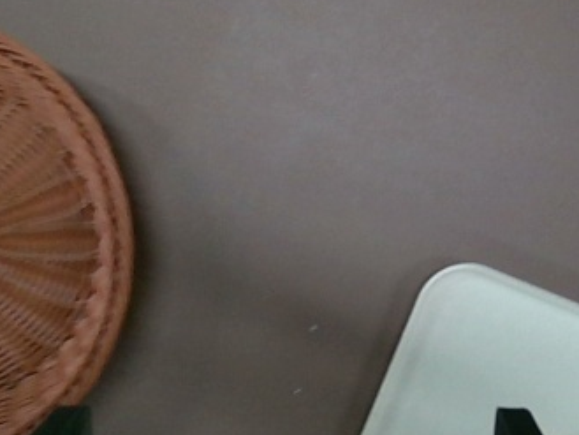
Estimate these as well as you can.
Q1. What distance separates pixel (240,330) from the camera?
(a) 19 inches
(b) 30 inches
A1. (a) 19 inches

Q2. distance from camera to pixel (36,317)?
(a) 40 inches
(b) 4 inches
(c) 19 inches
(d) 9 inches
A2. (c) 19 inches

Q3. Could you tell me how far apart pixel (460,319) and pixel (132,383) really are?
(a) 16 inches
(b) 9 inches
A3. (b) 9 inches

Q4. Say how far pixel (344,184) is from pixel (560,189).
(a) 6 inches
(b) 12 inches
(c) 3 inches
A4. (a) 6 inches

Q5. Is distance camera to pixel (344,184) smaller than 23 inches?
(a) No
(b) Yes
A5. (b) Yes

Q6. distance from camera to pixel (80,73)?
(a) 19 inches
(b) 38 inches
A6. (a) 19 inches

